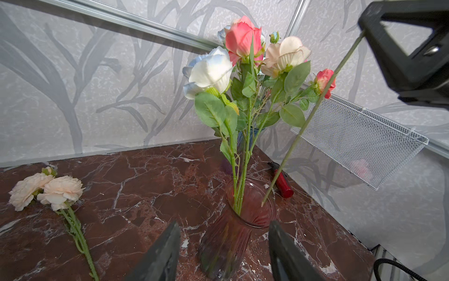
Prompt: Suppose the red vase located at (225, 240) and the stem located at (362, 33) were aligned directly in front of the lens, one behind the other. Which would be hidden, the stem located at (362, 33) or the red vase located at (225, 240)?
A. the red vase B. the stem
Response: A.

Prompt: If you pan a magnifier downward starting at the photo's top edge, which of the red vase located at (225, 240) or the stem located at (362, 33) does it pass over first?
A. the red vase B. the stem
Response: B.

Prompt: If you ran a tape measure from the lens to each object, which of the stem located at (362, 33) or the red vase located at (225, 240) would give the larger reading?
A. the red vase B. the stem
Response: A.

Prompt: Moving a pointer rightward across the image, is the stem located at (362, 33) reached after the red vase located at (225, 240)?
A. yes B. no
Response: A.

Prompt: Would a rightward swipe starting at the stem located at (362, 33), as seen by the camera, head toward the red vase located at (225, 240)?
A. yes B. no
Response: B.

